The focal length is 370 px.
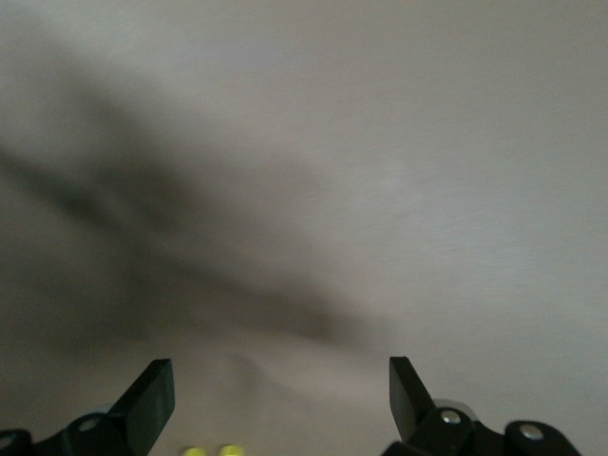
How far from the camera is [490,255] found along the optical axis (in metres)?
0.188

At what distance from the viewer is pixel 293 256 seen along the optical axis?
0.613 feet

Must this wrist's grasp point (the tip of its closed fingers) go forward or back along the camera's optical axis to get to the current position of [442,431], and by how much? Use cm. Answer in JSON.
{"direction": "back", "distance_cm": 6.6}

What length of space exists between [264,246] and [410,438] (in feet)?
0.375

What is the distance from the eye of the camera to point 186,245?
186 millimetres

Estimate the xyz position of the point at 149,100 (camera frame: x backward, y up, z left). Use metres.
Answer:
(-0.179, 0.063, 0.077)

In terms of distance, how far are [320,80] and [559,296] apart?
0.544 ft

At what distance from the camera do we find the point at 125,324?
18.9 centimetres

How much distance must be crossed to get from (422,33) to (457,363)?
0.168 metres

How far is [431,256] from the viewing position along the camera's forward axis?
7.38 inches

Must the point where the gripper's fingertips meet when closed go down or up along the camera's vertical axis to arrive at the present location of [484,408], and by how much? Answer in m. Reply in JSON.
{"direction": "down", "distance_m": 0.037}

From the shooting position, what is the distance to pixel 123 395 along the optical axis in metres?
0.119

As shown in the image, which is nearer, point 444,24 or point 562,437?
point 562,437

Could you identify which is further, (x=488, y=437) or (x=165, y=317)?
(x=165, y=317)

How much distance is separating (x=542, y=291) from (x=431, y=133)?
101 mm

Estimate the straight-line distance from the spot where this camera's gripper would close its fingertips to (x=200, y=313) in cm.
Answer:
5.3

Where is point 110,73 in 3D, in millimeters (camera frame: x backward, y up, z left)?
(-178, 76, 95)

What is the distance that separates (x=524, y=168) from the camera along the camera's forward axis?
0.604 feet

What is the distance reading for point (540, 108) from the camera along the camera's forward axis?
18.2 centimetres

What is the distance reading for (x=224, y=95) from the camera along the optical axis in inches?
7.05

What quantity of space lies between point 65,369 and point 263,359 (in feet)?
0.344

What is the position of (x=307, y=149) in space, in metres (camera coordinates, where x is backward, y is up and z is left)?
(-0.182, 0.040, -0.001)

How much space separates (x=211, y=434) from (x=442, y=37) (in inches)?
9.29

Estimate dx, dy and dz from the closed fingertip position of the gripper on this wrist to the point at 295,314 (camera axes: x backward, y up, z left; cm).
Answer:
(-2.6, 1.6, -0.6)
